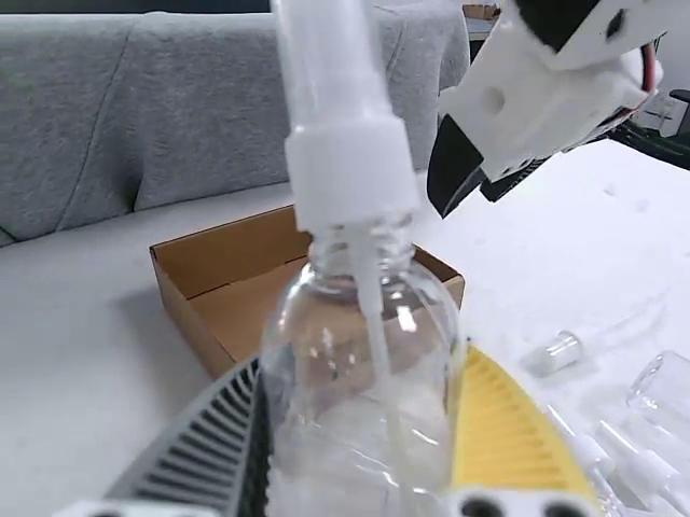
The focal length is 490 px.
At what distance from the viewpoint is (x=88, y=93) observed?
39.6 centimetres

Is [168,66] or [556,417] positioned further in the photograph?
[168,66]

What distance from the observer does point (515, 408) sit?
12.4 centimetres

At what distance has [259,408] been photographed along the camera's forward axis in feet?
0.415

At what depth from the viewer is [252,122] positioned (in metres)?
0.464

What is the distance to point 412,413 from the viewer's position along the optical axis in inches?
5.06

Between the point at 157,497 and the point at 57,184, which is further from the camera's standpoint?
the point at 57,184

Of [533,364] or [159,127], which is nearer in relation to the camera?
[533,364]

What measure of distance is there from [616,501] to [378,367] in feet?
0.608

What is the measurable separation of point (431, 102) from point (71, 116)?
1.151 ft

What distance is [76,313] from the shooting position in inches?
14.13

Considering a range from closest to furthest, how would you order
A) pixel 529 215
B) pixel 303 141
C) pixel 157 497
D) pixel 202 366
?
pixel 157 497, pixel 303 141, pixel 202 366, pixel 529 215

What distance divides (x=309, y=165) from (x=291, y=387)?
0.059 m

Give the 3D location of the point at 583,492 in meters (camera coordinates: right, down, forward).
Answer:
(0.047, 0.046, 0.096)

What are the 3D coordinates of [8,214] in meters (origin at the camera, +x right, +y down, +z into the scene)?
(-0.289, -0.038, 0.416)

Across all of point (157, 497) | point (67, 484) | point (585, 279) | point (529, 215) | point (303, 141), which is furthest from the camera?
point (529, 215)

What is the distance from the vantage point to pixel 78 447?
263 millimetres

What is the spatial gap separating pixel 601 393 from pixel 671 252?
0.209 meters

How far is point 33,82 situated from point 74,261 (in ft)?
0.477

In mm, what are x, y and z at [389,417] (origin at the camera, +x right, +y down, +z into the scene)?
(11, 41, 127)

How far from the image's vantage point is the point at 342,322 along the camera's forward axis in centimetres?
12.8

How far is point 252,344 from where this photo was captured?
32.4 cm

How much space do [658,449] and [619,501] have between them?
0.151ft
